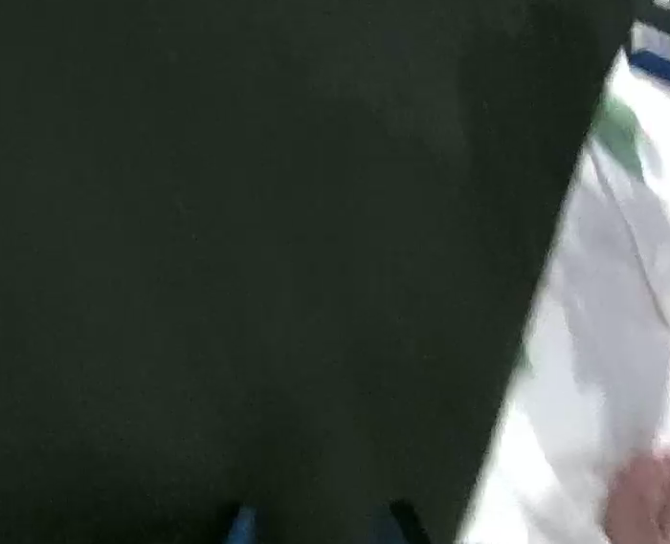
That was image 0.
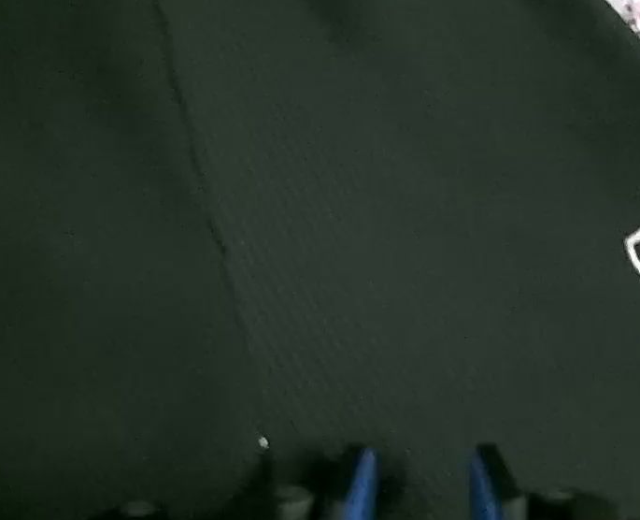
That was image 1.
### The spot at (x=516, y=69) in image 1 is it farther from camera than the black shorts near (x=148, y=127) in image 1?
Yes.

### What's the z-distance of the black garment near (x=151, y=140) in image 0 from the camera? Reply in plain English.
Looking through the camera, the black garment near (x=151, y=140) in image 0 is about 197 millimeters away.

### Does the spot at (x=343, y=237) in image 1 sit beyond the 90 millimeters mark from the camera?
Yes.

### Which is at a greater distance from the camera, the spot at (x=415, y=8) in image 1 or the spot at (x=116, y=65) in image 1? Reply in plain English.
When the spot at (x=415, y=8) in image 1 and the spot at (x=116, y=65) in image 1 are compared by camera distance, the farther is the spot at (x=415, y=8) in image 1.

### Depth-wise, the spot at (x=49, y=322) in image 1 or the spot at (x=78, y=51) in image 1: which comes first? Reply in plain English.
Between the spot at (x=78, y=51) in image 1 and the spot at (x=49, y=322) in image 1, the nearer to the camera turns out to be the spot at (x=49, y=322) in image 1.

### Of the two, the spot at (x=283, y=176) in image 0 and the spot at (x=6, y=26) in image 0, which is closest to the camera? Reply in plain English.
Of the spot at (x=283, y=176) in image 0 and the spot at (x=6, y=26) in image 0, the camera is closer to the spot at (x=6, y=26) in image 0.

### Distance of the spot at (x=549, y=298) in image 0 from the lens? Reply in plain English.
In camera coordinates, the spot at (x=549, y=298) in image 0 has a depth of 287 millimeters.

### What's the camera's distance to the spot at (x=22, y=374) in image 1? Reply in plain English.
The spot at (x=22, y=374) in image 1 is at a depth of 147 millimeters.

